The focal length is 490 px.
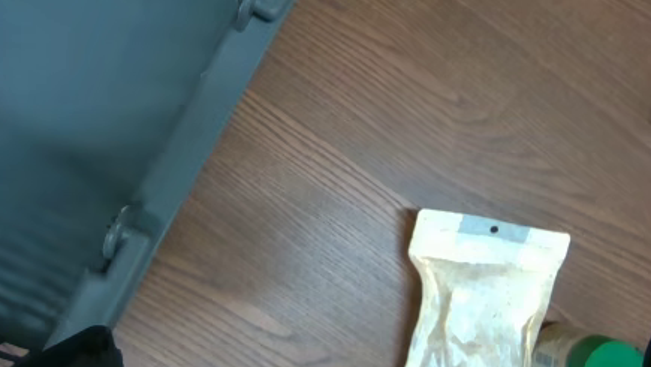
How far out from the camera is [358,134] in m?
0.472

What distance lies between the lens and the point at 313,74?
47.2cm

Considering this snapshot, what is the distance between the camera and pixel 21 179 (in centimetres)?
40.4

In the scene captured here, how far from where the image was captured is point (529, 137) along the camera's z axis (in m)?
0.499

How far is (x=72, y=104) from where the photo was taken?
41.5 centimetres

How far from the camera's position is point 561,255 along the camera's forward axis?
45.8cm

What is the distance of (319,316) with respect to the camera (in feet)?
1.479

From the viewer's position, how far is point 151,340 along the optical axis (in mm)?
430

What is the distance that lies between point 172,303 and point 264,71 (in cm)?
22.6

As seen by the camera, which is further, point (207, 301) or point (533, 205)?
point (533, 205)

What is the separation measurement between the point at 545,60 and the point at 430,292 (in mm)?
281

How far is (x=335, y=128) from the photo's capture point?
0.470 m

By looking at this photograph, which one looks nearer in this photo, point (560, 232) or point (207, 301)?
point (207, 301)

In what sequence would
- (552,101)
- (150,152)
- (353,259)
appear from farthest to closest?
(552,101)
(353,259)
(150,152)

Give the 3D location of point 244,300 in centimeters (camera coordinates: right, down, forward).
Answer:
(-7.2, 10.5, 44.3)

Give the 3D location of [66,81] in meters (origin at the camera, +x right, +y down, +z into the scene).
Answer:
(-0.213, -0.084, 0.416)

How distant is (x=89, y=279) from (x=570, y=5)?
0.554 meters

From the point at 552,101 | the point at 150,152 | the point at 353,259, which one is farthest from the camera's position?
the point at 552,101

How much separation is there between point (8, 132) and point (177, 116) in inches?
5.18

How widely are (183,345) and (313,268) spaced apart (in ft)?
0.430

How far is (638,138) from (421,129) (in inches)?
10.09

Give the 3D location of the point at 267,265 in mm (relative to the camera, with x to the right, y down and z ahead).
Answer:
(-52, 75, 449)

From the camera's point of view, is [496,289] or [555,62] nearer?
[496,289]
